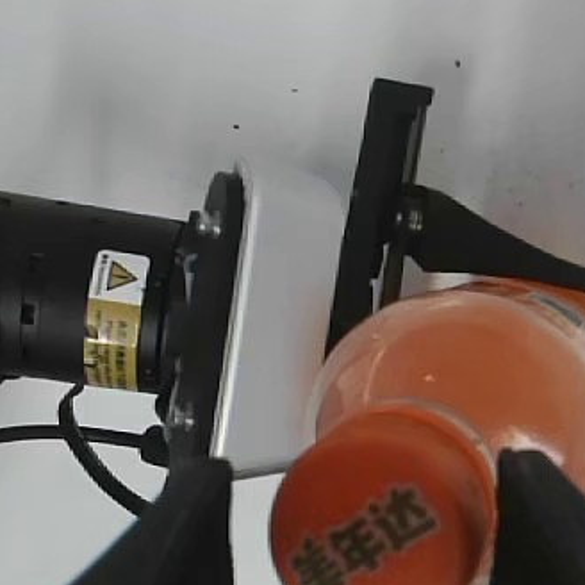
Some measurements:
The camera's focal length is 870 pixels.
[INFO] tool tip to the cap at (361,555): 0.9 centimeters
